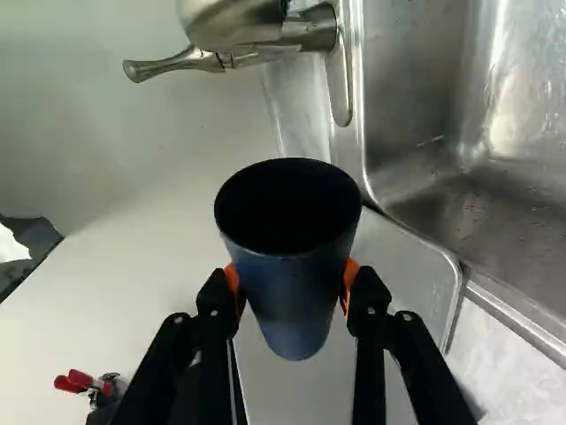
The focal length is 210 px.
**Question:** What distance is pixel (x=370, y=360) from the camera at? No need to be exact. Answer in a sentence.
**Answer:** The range from the camera to pixel (x=370, y=360) is 10cm.

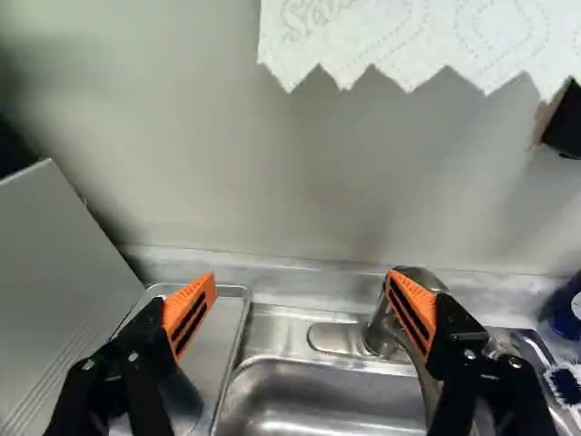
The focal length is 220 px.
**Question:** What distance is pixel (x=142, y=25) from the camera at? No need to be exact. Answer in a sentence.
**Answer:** The range from the camera to pixel (x=142, y=25) is 24cm.

